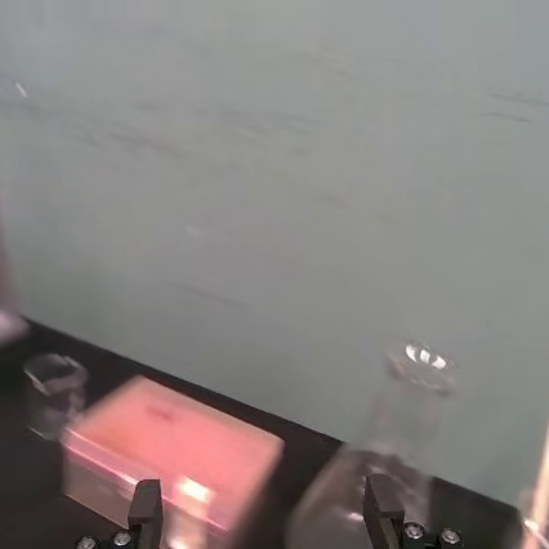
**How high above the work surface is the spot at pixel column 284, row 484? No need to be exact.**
0 cm

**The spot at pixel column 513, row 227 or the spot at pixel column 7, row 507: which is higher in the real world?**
the spot at pixel column 513, row 227

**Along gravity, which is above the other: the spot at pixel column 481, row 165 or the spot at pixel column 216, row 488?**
the spot at pixel column 481, row 165

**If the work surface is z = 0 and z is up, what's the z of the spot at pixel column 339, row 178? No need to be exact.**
18 cm

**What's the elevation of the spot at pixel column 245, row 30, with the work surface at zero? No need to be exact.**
32 cm

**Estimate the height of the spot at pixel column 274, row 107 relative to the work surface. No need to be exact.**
24 cm

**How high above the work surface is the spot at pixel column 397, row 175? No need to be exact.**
20 cm

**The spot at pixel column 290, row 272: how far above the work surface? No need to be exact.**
5 cm

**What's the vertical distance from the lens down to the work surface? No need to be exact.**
26 cm

